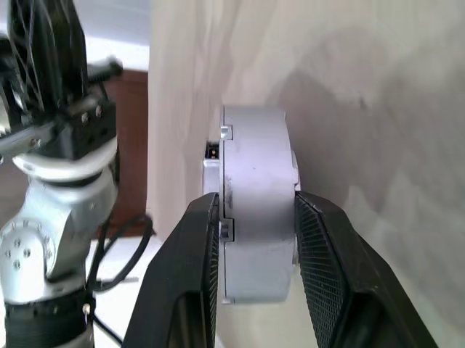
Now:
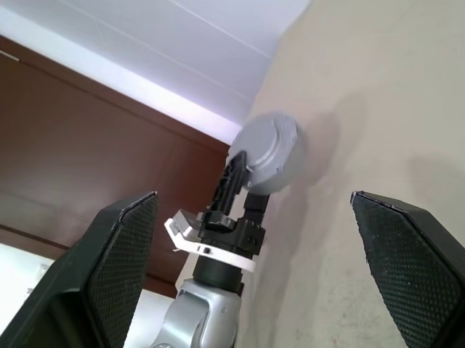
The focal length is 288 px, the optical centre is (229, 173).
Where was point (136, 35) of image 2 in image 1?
out of view
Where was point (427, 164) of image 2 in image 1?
out of view
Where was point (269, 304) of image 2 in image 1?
[194, 191]
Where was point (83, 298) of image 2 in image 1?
on the gripper
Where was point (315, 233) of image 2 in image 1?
[205, 109]
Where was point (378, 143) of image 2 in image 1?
out of view
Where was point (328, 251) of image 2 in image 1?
[215, 118]
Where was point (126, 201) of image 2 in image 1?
on the gripper
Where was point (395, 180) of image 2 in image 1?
[238, 19]
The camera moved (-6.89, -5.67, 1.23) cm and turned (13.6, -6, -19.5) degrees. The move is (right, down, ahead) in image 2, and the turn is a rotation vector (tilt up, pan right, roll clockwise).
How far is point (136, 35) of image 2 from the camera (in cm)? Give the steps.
Same point in image 1: out of view, so can't triangulate
Depth by eye: about 97.2 cm
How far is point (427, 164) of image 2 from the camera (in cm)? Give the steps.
Same point in image 1: out of view, so can't triangulate
Depth by eye: about 20.1 cm
